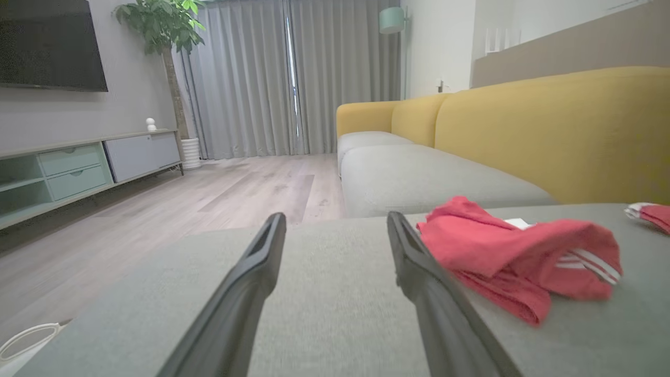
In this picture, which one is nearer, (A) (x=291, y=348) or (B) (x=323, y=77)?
(A) (x=291, y=348)

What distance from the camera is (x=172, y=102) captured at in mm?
2954

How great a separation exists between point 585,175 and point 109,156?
261.6 centimetres

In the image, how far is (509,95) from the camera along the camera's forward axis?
970 mm

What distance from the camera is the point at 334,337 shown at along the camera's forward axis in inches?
9.38

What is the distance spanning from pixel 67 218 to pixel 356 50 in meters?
3.466

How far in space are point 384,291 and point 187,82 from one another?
420.5 cm

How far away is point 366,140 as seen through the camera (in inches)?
76.15

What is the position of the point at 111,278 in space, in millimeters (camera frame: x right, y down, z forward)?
(-909, 324, 1005)

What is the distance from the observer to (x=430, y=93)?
2.476 meters

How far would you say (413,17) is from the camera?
9.269 ft

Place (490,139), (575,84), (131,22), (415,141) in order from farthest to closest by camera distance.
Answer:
(131,22)
(415,141)
(490,139)
(575,84)

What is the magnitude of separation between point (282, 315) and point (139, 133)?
2557mm

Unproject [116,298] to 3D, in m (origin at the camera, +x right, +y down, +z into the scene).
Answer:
(-0.287, 0.131, 0.324)

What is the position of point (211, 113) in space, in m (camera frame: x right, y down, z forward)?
(-1.760, -1.235, 3.622)

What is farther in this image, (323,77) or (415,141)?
(323,77)

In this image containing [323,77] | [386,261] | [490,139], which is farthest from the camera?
[323,77]

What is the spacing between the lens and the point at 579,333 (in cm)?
22.1

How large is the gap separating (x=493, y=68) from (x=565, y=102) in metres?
0.991

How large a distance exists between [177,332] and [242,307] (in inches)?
10.15

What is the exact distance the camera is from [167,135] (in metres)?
2.544

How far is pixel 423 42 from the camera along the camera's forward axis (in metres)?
2.544

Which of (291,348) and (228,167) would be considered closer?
(291,348)
